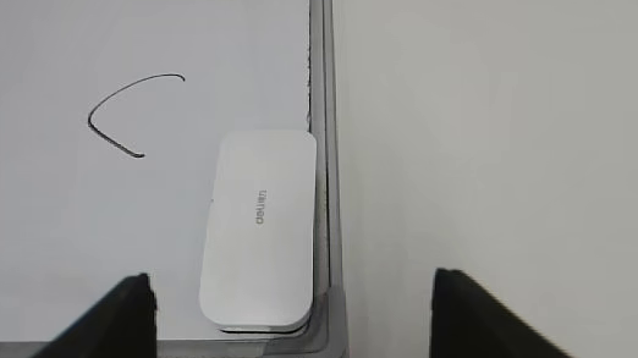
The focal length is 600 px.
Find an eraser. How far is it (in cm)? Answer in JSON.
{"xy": [259, 227], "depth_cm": 34.9}
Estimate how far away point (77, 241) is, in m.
0.377
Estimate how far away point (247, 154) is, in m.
0.384
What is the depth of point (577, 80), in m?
0.438
